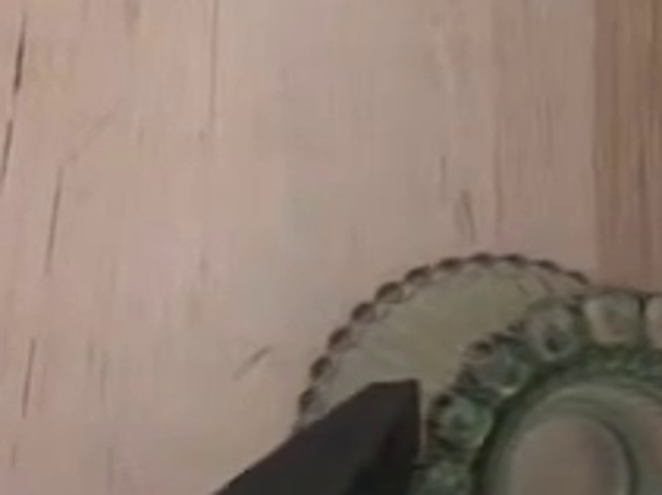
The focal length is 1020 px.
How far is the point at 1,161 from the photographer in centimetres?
18.6

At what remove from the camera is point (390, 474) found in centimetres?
8.6

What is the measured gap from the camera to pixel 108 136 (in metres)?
0.186

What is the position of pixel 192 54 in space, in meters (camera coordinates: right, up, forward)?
(-0.023, 0.034, 0.188)

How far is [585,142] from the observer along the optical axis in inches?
7.26

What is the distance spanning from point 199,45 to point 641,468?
12.0cm

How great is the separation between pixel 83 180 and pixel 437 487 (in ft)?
0.362

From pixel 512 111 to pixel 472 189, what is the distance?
0.017m

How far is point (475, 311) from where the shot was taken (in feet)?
0.553

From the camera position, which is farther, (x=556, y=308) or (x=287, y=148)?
(x=287, y=148)

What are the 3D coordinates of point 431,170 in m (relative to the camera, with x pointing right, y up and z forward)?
(0.019, 0.014, 0.184)

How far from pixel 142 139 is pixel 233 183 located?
1.7cm

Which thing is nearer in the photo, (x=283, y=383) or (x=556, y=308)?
(x=556, y=308)

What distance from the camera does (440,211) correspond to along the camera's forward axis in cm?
18.3

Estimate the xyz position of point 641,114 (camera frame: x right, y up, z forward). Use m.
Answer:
(0.058, 0.025, 0.185)

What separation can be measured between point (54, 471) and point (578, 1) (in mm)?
124

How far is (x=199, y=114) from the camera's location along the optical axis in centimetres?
18.6

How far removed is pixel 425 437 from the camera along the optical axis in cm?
9.6

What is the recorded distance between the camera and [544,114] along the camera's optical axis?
185mm

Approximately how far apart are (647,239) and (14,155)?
0.112 metres
